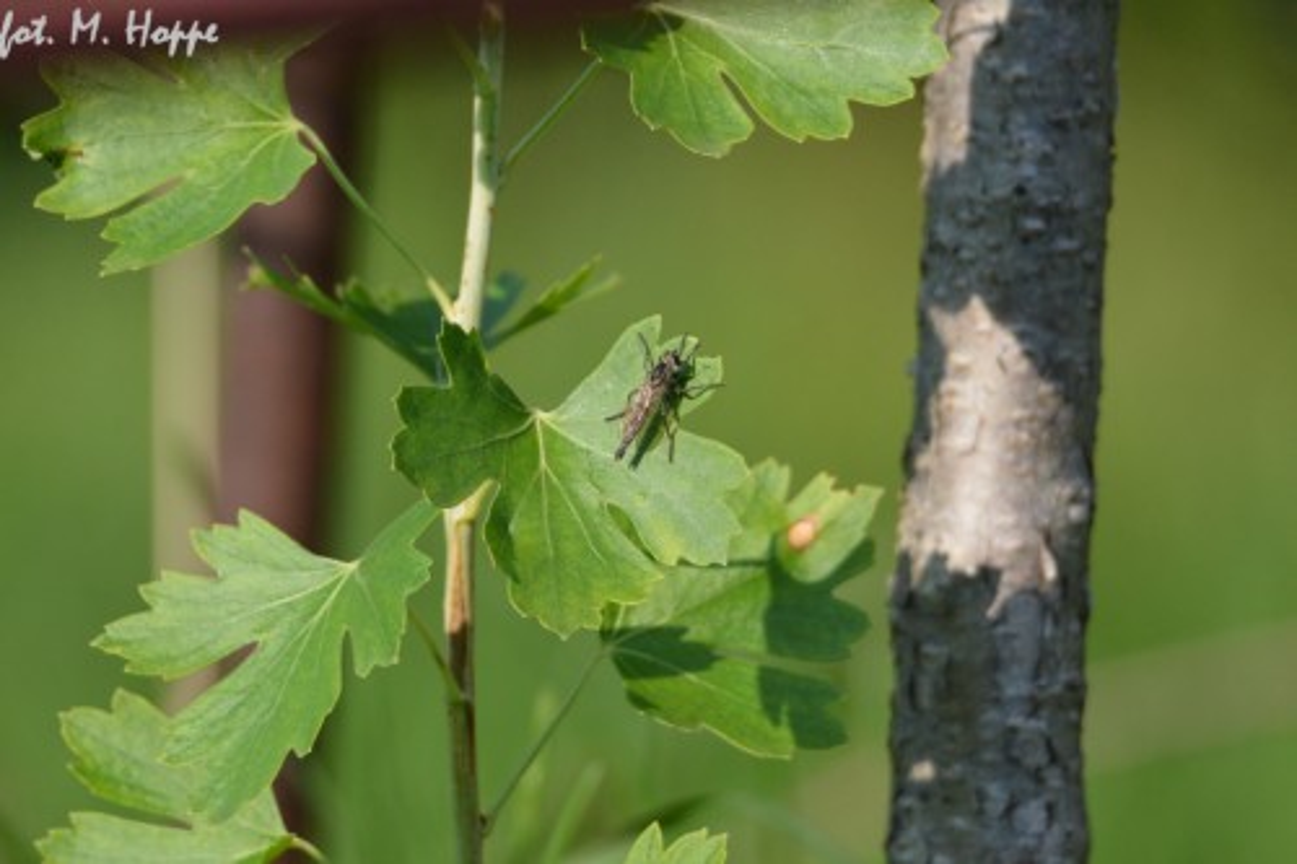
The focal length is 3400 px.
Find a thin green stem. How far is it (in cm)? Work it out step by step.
Pixel: (374, 219)
Edge pixels: (302, 128), (450, 312)
Apparent size = √((450 − 302)² + (312 − 128)²) = 236 px
Real size ≈ 2.8 cm
Distance = focal length × real size / apparent size = 3400 × 2.8 / 236 = 40.3 cm
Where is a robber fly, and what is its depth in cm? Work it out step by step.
Pixel: (660, 395)
Edge pixels: (621, 457), (686, 336)
Apparent size = √((686 − 621)² + (457 − 336)²) = 137 px
Real size ≈ 1.6 cm
Distance = focal length × real size / apparent size = 3400 × 1.6 / 137 = 39.7 cm
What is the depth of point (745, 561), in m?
0.427
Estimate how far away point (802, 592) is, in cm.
42.6
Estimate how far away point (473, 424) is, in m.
0.375
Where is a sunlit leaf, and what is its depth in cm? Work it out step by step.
Pixel: (569, 481)
Edge pixels: (398, 403), (725, 551)
Apparent size = √((725 − 398)² + (551 − 403)²) = 359 px
Real size ≈ 4.0 cm
Distance = focal length × real size / apparent size = 3400 × 4.0 / 359 = 37.9 cm
